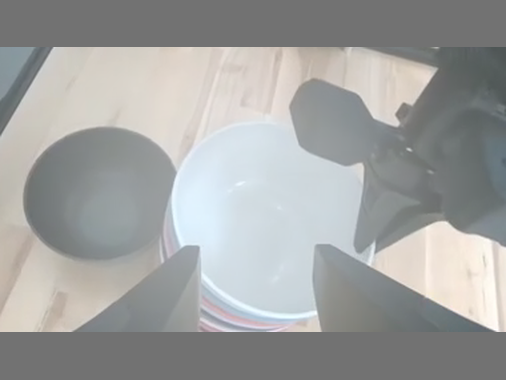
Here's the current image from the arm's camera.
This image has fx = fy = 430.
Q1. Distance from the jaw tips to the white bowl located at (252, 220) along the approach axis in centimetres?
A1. about 23.9 cm

